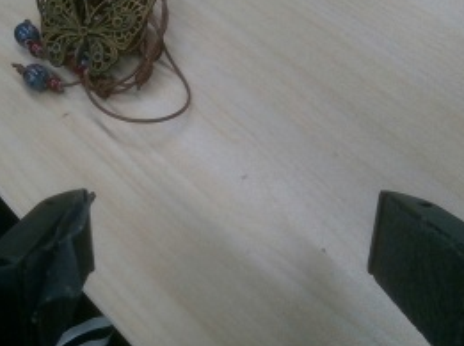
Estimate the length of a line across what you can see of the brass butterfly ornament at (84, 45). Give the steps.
Actual size ≈ 5.9 cm
Endpoints: (21, 44), (166, 48)
Apparent size = √((166 - 21)² + (48 - 44)²) = 145 px
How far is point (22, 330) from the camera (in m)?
0.064
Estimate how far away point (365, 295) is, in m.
0.125
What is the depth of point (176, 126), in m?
0.147
